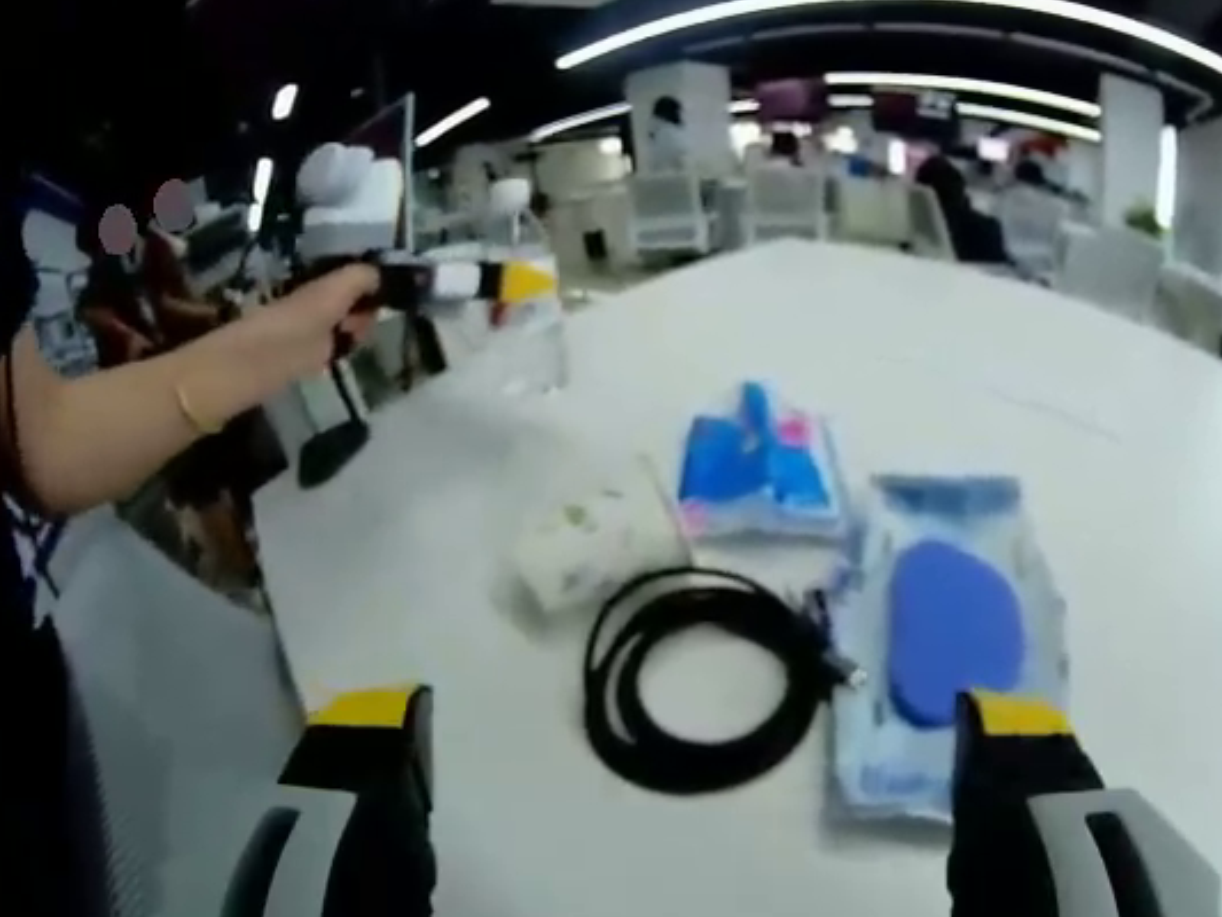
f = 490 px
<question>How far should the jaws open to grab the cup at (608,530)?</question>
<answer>54 mm</answer>
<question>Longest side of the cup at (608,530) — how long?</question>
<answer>82 mm</answer>
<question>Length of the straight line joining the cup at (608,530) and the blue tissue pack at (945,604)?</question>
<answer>173 mm</answer>
